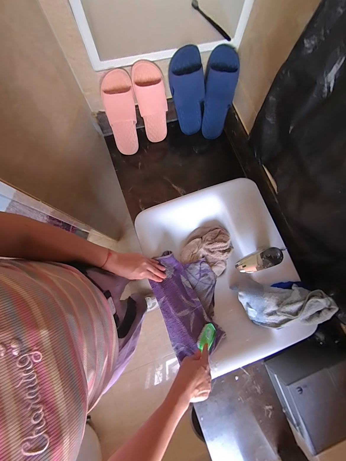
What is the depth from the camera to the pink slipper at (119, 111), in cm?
67.9
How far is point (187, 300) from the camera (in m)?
0.56
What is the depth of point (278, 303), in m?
0.54
